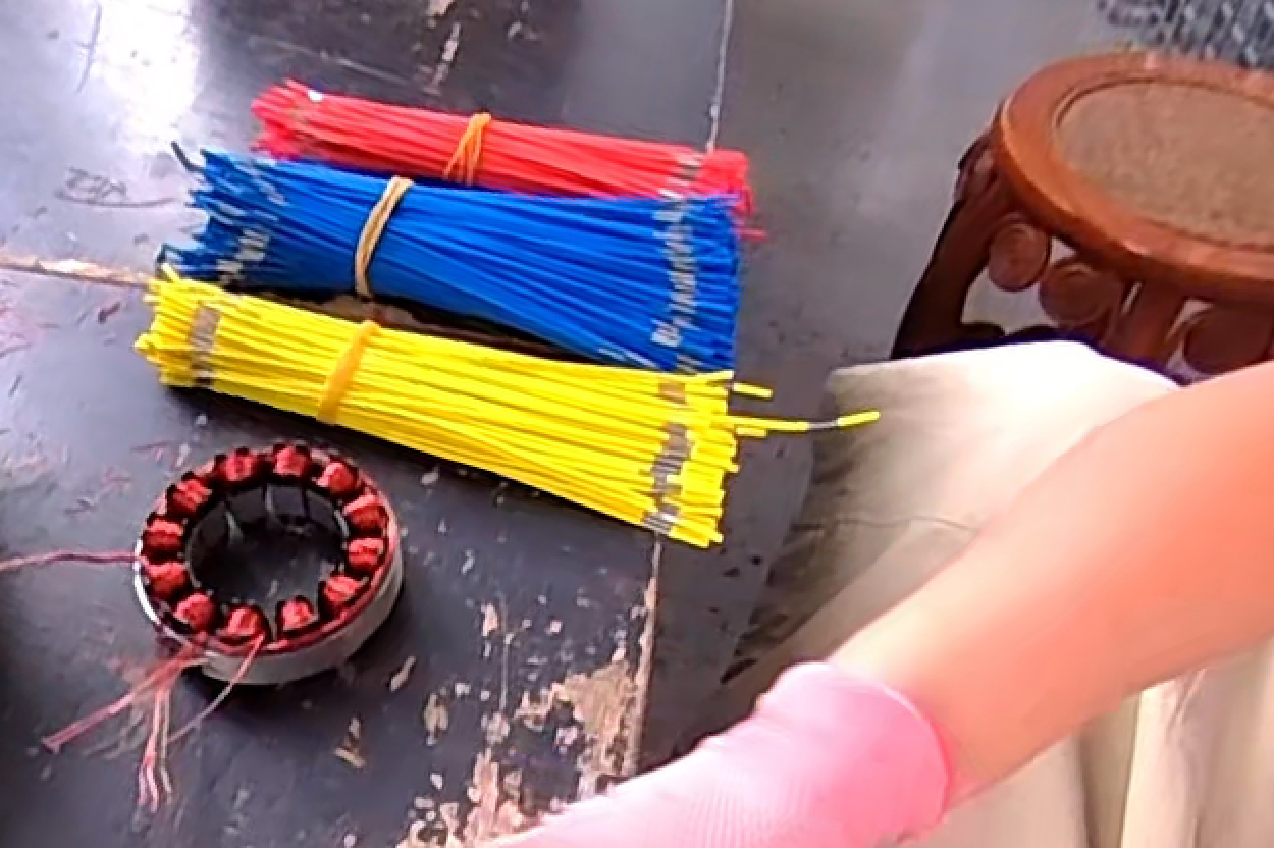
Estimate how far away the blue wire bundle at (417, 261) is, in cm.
51.5
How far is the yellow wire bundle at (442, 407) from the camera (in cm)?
47.1
